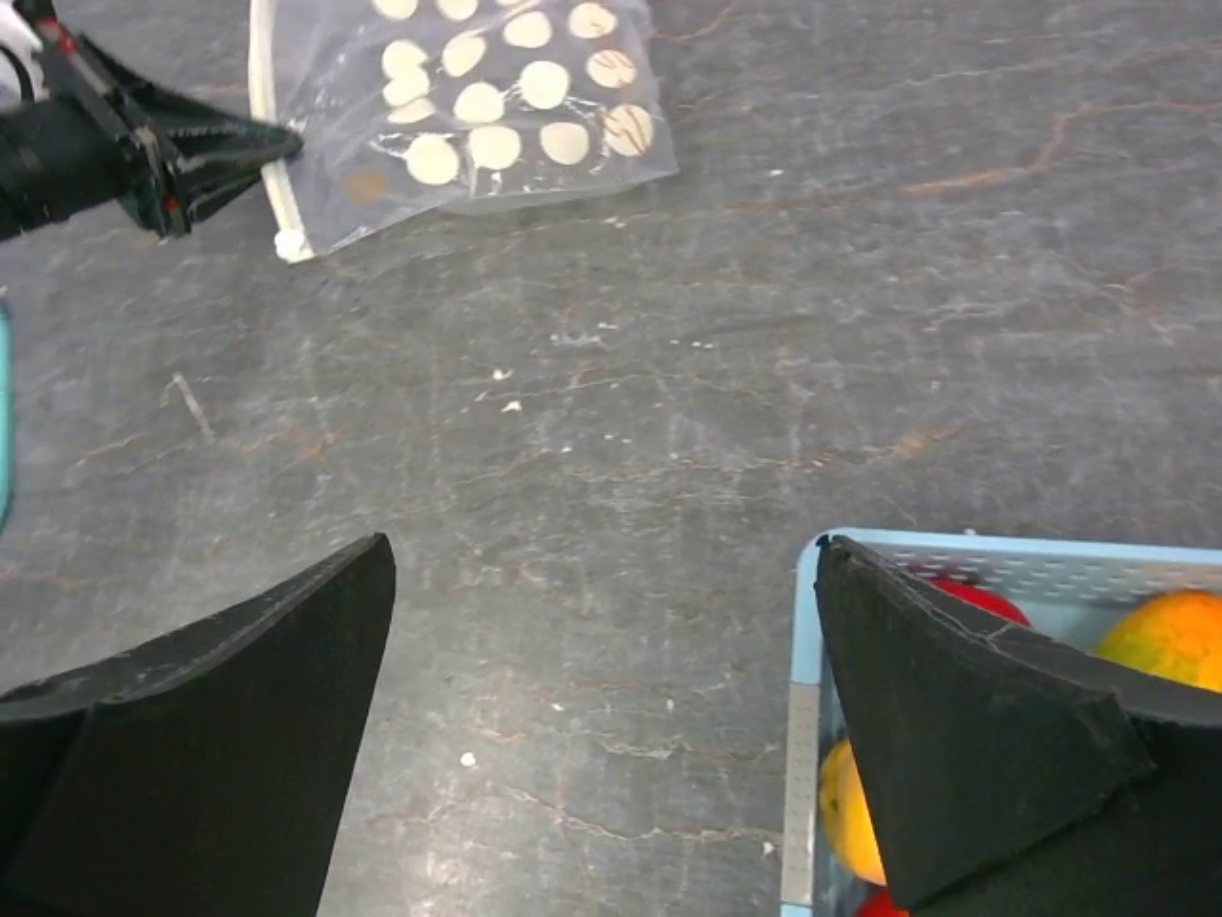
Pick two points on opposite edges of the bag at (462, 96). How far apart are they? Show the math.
Real span ≈ 22.7 cm
Endpoints: (293, 127), (648, 64)
Apparent span = √((648 - 293)² + (127 - 64)²) = 361 px
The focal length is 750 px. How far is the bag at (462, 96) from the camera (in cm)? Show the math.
Depth = focal length × real span / apparent span = 750 × 22.7 / 361 = 47.2 cm
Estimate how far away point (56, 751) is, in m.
0.059
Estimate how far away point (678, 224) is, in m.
0.480
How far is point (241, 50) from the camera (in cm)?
62.4
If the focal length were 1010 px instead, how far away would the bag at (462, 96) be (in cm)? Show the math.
Depth = focal length × real span / apparent span = 1010 × 22.7 / 361 = 63.5 cm
